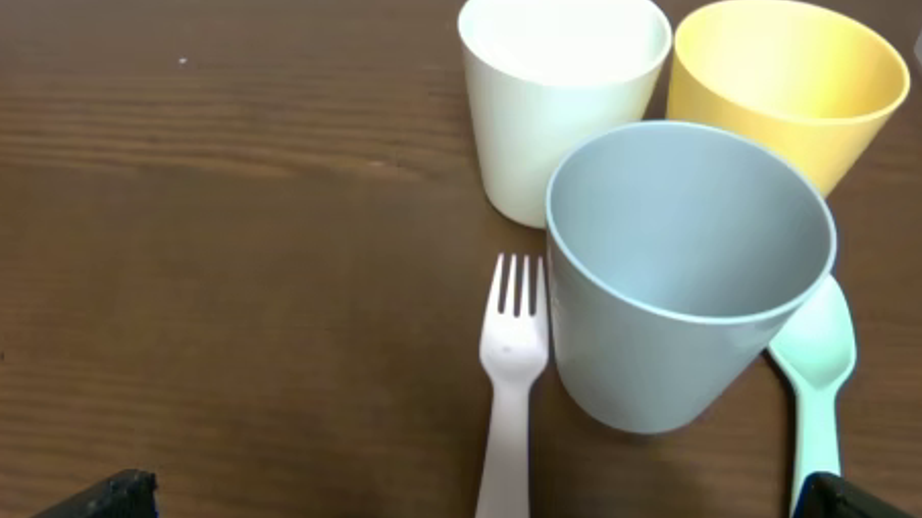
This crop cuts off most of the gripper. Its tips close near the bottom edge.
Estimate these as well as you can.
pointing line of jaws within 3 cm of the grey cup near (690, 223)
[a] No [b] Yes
[a]
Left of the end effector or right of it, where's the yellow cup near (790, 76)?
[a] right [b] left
[a]
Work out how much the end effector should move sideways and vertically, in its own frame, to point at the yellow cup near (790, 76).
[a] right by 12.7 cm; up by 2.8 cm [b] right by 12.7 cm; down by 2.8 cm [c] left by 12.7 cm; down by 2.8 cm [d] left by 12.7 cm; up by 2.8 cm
[a]
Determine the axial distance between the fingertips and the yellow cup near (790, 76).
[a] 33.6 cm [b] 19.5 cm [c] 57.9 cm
[b]
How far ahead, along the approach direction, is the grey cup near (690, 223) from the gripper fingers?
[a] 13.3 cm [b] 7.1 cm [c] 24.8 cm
[a]
